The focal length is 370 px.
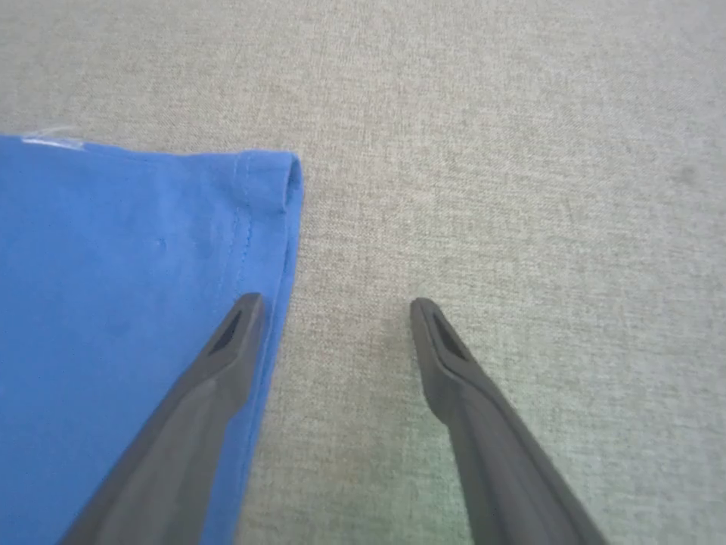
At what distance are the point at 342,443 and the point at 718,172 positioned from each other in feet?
0.534

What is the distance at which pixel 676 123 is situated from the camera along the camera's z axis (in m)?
0.152

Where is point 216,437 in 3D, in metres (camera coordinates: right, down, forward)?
(-0.029, 0.033, 0.072)

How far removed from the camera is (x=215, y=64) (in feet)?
0.486

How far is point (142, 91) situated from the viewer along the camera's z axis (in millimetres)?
139

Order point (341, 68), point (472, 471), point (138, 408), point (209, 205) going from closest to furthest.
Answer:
point (472, 471), point (138, 408), point (209, 205), point (341, 68)

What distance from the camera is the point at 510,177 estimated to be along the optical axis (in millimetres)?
133

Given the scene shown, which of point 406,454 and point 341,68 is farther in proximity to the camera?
point 341,68

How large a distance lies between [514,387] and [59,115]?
0.612ft

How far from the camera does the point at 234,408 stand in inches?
3.12

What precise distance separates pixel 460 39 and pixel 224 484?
0.187 meters

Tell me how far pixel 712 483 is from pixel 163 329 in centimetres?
15.1

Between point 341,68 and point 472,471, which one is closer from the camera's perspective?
point 472,471

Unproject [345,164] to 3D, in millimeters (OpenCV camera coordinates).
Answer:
(-6, -38, 130)

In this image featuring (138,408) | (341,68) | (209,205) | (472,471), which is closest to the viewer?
(472,471)

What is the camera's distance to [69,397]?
92 millimetres

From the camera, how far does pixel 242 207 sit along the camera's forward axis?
0.111 metres

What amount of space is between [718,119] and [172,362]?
0.715 feet

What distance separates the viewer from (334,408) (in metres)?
0.098

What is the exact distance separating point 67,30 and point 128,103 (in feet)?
0.222

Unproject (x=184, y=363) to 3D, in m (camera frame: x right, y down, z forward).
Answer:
(-0.048, 0.025, 0.096)

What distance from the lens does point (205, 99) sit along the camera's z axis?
0.139m

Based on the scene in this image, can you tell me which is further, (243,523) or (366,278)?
(366,278)
